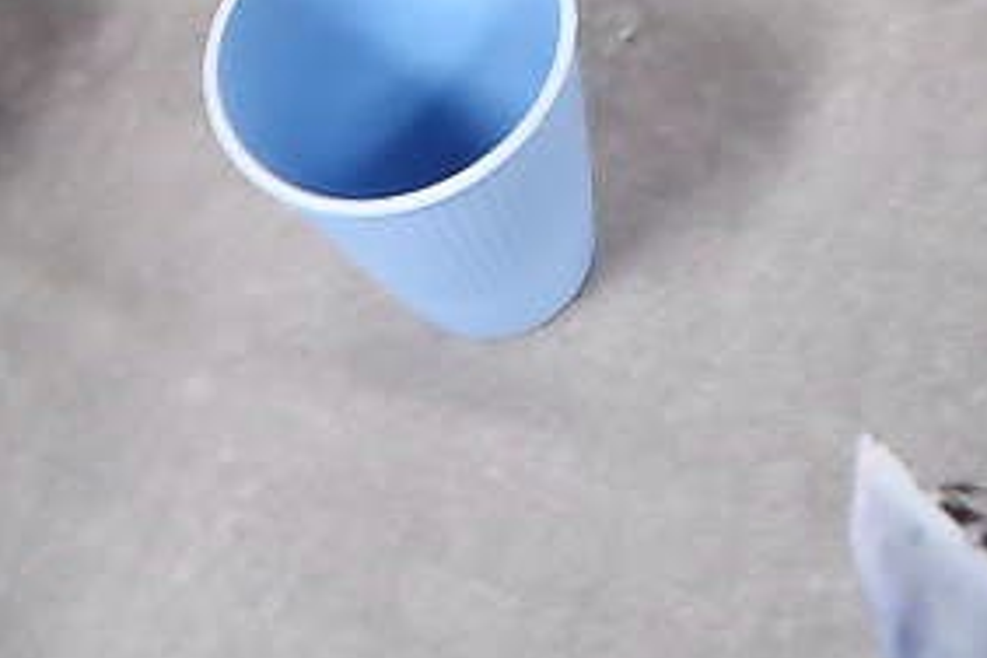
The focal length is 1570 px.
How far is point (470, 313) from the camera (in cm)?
39.0
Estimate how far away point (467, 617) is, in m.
0.384
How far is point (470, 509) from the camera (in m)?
0.396
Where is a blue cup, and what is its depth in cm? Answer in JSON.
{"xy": [397, 36], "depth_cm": 39.3}
